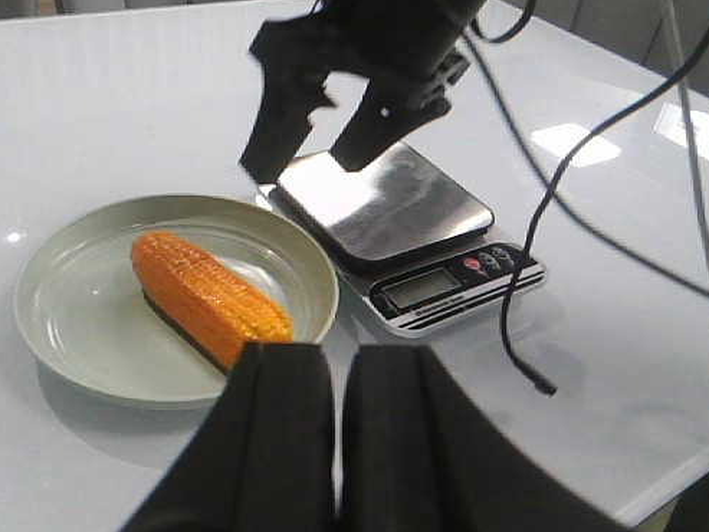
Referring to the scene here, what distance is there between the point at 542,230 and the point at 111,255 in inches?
13.80

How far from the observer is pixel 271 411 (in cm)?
9.2

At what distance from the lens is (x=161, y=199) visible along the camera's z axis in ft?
1.694

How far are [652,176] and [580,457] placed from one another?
38.6cm

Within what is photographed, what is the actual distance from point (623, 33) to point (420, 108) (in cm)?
90.6

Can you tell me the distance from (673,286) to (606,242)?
0.211ft

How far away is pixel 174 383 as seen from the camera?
40.7cm

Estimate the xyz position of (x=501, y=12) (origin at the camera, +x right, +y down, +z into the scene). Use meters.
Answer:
(0.222, -0.384, 1.057)

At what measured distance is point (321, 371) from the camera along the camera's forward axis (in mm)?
103

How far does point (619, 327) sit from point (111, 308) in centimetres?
35.3

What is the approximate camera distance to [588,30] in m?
1.165

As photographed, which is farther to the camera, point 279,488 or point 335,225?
point 335,225

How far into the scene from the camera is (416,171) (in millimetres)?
578

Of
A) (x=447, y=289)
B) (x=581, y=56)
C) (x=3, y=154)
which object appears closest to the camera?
(x=447, y=289)

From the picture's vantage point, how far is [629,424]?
1.470 feet

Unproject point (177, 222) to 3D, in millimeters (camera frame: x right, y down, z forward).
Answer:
(-132, -33, 522)

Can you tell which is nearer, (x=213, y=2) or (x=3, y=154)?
(x=3, y=154)

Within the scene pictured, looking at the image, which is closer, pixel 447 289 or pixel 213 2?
pixel 447 289

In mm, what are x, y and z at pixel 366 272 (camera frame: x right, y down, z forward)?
(8, 4, 484)

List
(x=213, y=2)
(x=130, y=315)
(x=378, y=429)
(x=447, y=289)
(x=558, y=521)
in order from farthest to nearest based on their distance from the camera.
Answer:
(x=213, y=2), (x=447, y=289), (x=130, y=315), (x=378, y=429), (x=558, y=521)

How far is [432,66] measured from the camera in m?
0.356

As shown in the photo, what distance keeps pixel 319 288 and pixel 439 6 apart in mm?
208

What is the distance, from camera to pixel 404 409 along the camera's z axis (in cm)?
9.7
